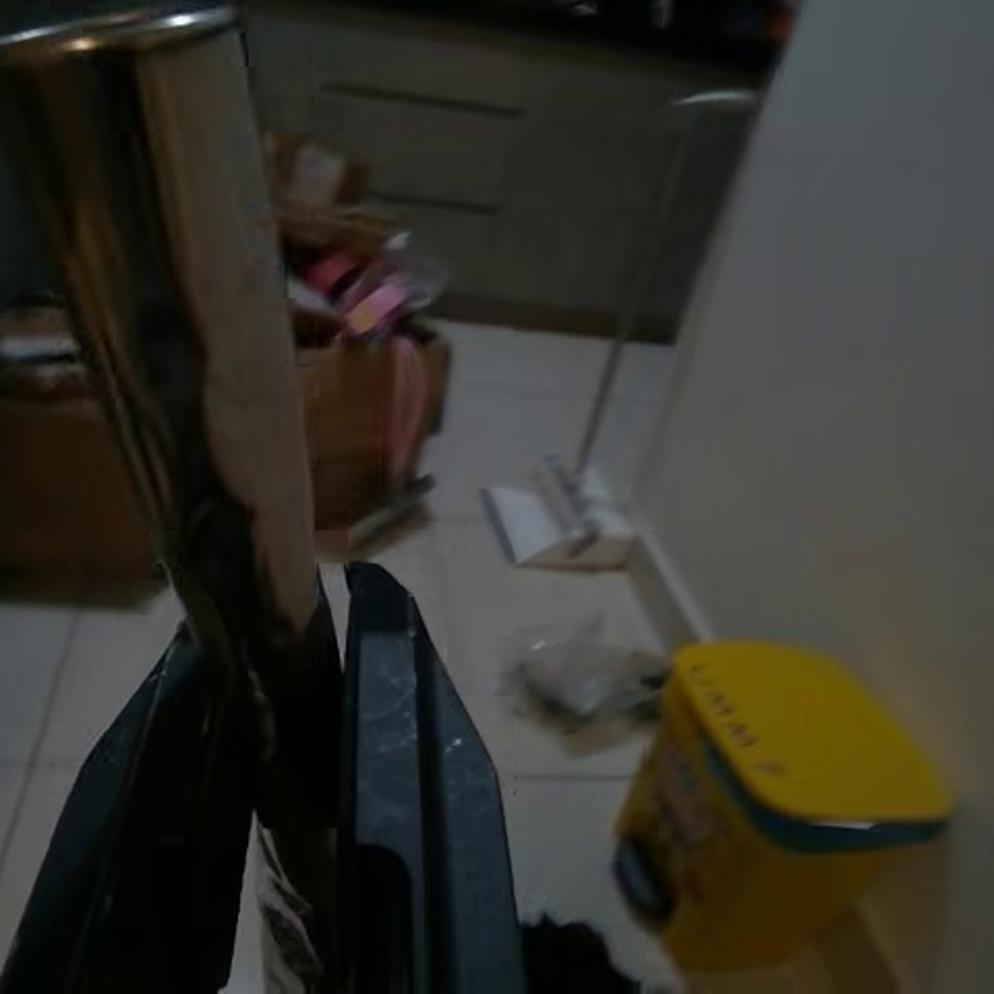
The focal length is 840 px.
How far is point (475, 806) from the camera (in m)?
0.067
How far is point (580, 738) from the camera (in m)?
1.072
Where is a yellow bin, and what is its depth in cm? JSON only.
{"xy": [779, 787], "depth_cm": 72.1}
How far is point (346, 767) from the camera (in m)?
0.067
